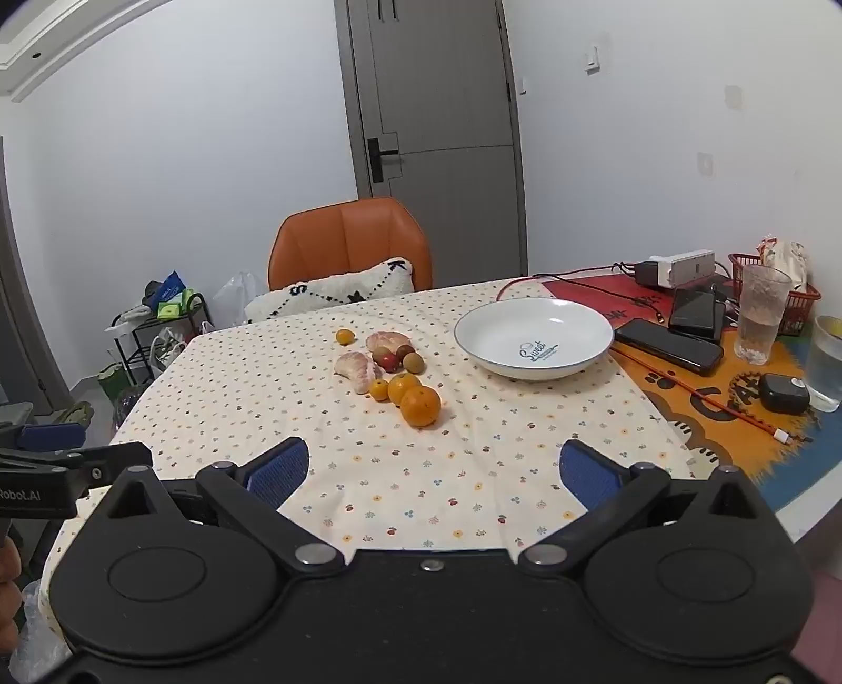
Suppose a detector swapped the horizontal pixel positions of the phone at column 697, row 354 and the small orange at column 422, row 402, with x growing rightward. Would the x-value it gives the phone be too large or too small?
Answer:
Too small
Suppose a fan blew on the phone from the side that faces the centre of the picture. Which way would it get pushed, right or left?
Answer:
Right
